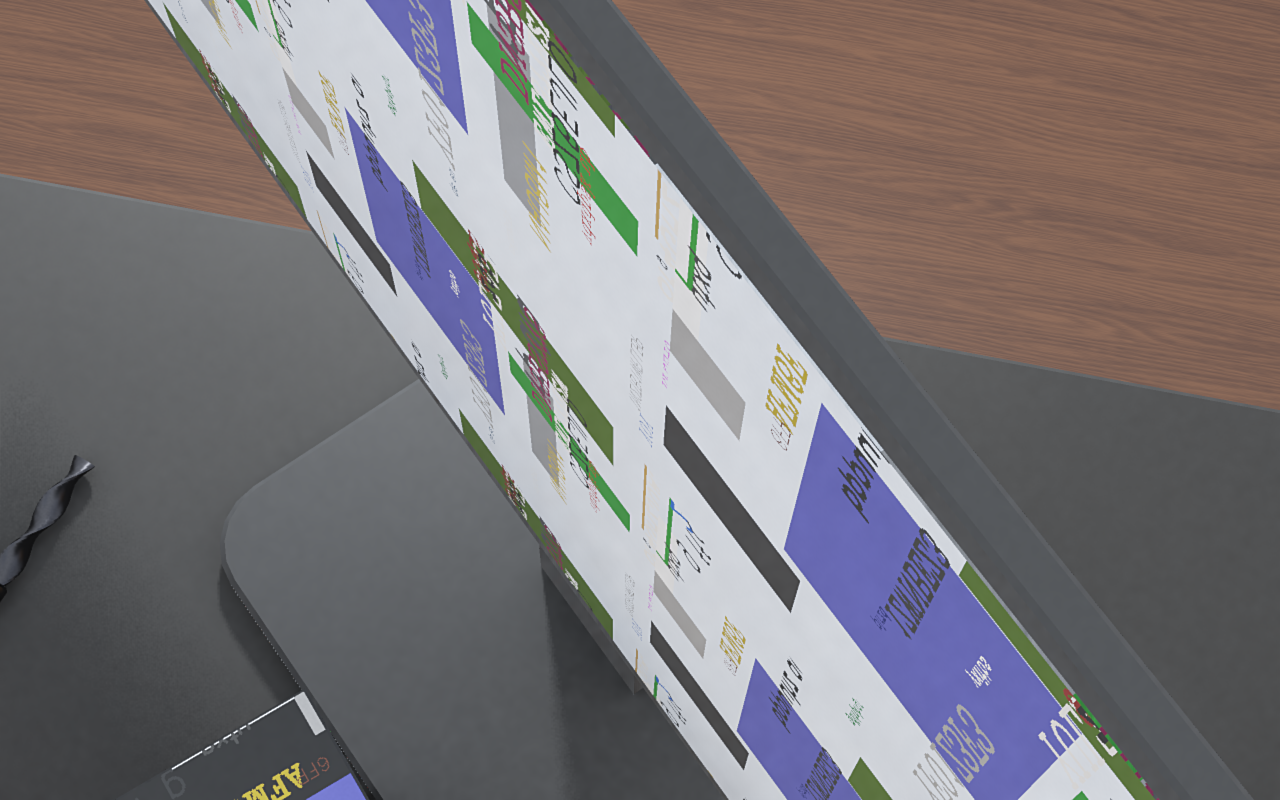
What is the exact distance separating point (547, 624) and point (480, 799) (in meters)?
0.064

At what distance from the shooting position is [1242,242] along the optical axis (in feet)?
5.818

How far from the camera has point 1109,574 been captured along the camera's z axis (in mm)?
792

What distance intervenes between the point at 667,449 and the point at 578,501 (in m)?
0.128

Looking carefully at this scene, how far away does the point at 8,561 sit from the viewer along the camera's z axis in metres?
0.782

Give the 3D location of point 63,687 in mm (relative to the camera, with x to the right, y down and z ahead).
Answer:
(-197, 98, 774)

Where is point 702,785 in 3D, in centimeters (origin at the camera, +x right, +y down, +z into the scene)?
(2.1, 12.9, 75.5)

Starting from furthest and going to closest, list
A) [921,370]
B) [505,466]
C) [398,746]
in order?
[921,370] → [398,746] → [505,466]

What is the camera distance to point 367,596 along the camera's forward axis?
776 millimetres

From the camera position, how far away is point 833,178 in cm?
178.8

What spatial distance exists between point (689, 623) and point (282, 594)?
0.270 m

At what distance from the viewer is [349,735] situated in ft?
2.493

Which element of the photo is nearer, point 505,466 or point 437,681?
point 505,466

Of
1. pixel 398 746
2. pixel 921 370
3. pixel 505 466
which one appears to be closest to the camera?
pixel 505 466

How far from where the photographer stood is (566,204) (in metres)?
0.407

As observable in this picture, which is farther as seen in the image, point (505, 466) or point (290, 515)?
point (290, 515)

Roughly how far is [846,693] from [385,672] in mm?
353

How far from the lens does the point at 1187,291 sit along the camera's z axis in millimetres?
1758

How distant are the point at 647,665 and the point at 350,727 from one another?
16.4cm

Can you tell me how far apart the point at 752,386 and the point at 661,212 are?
0.111 ft

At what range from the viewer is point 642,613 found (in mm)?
592

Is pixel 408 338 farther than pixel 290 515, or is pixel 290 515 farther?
pixel 290 515

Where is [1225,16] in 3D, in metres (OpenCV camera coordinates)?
(0.476, -0.312, 1.841)
